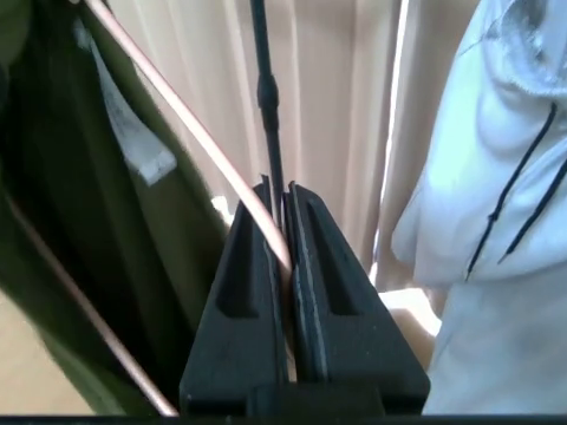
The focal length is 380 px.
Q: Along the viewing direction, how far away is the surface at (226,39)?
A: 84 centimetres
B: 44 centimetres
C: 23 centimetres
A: A
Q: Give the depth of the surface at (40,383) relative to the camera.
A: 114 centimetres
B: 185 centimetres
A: A
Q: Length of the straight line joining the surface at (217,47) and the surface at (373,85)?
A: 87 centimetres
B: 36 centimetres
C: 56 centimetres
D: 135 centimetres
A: B
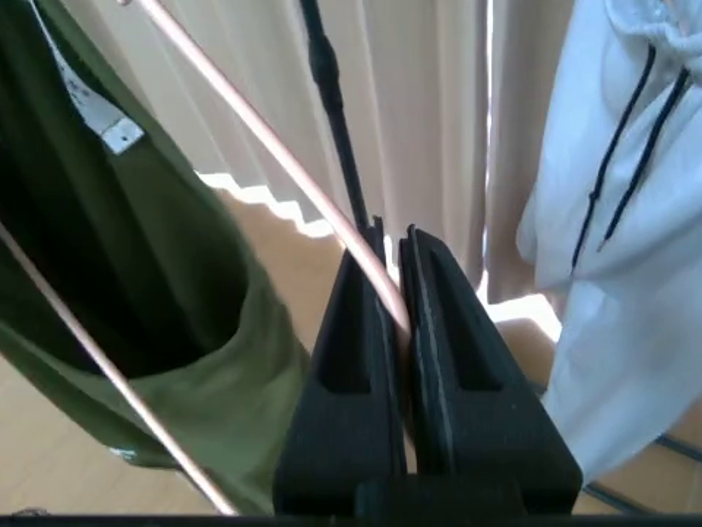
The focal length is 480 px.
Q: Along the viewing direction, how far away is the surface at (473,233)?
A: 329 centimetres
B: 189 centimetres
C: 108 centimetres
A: C
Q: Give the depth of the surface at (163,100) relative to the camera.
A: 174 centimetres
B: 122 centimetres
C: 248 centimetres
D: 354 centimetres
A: B
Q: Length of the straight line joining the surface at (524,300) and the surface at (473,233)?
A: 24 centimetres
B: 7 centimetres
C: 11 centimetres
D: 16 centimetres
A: A
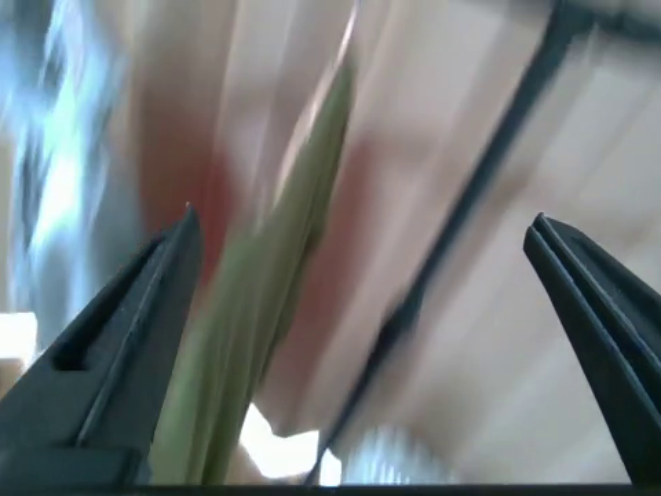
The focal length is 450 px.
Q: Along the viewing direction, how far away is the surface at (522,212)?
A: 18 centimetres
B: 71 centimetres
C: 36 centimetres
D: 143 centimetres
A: B
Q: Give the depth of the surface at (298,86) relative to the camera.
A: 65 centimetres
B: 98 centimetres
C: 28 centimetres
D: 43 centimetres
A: A
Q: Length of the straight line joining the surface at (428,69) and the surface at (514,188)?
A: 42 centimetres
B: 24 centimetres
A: B
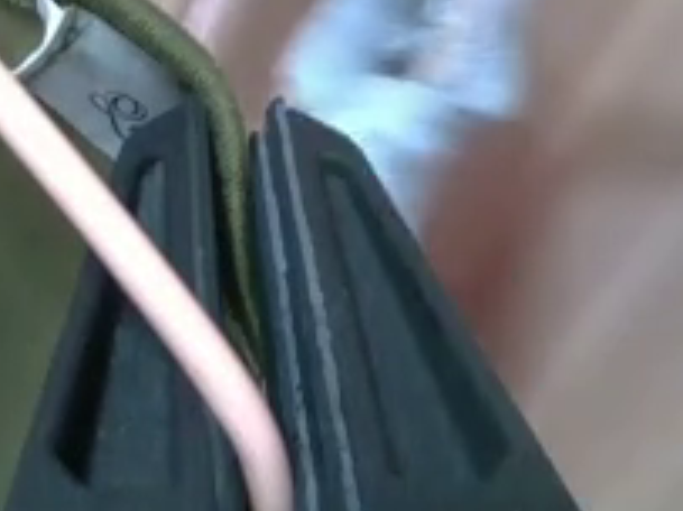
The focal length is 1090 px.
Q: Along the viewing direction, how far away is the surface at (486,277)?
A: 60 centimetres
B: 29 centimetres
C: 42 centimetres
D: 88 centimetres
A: D
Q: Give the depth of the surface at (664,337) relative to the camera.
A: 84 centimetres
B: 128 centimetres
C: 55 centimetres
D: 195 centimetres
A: A
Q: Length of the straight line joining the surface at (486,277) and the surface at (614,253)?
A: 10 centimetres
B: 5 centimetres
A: A
